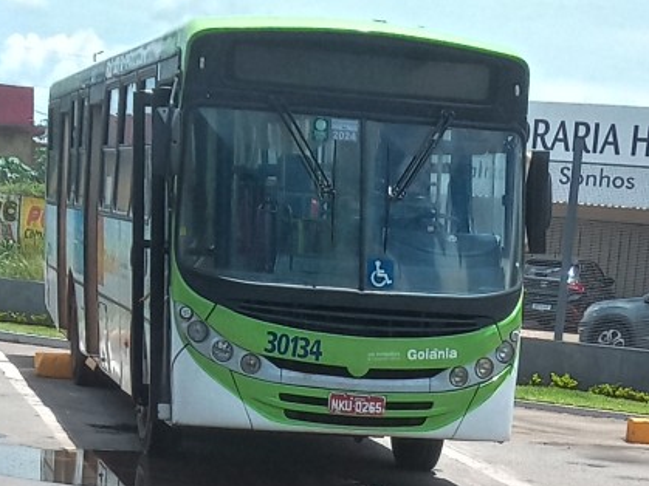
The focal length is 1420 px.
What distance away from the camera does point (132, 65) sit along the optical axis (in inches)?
473

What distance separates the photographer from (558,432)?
577 inches

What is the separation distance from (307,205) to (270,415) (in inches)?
57.3

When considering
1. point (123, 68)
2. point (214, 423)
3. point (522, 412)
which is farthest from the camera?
point (522, 412)

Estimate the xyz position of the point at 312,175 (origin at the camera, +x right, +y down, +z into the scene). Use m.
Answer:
(-0.08, -0.46, 9.70)

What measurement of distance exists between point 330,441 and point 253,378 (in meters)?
3.32

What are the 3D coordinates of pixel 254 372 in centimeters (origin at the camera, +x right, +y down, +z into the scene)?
(-47, 87, 958)

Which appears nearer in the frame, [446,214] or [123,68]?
[446,214]

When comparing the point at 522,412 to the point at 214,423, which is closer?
the point at 214,423

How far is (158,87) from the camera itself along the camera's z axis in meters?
10.2

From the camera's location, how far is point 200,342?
9.61m

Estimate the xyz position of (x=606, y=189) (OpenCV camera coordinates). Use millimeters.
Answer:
(4748, -901, 24059)

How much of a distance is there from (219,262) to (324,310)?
0.79m

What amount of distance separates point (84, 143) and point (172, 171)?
4.73 metres

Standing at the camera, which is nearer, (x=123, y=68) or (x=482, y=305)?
(x=482, y=305)

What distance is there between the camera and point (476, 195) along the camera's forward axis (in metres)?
10.1

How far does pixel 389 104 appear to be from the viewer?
9918 mm

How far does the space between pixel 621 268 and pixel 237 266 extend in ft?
40.7

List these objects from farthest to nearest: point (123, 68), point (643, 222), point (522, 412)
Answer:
1. point (643, 222)
2. point (522, 412)
3. point (123, 68)

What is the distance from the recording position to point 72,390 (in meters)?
14.8

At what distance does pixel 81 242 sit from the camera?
14142mm

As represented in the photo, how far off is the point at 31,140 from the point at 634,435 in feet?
34.4

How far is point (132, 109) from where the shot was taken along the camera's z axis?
37.6 feet
